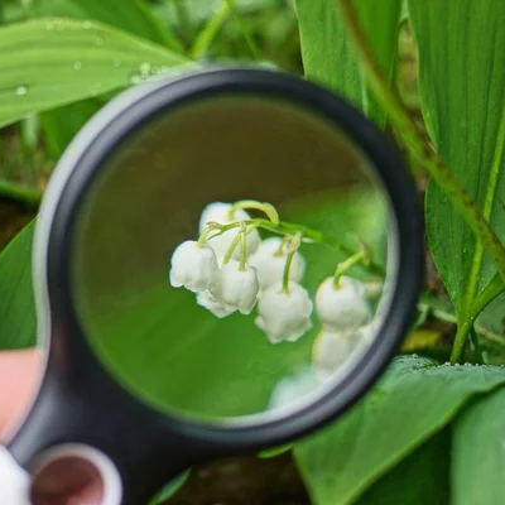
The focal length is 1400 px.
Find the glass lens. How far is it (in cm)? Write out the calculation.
Location: (232, 259)
Edges: (131, 390), (331, 125)
Size in pixels = sqrt((331 - 131)^2 + (390 - 125)^2) = 332 px
Physical size ≈ 7.8 cm
Distance = focal length * physical size / size in pixels = 1400 * 7.8 / 332 = 32.9 cm
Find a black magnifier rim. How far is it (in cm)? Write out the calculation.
Location: (314, 106)
Edges: (102, 129), (386, 364)
Size in pixels = sqrt((386 - 102)^2 + (364 - 129)^2) = 369 px
Physical size ≈ 7.3 cm
Distance = focal length * physical size / size in pixels = 1400 * 7.3 / 369 = 27.7 cm
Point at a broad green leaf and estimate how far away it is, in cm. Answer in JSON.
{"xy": [19, 77], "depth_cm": 37.2}
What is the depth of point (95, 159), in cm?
26.9
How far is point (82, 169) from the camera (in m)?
0.27
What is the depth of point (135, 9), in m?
0.45
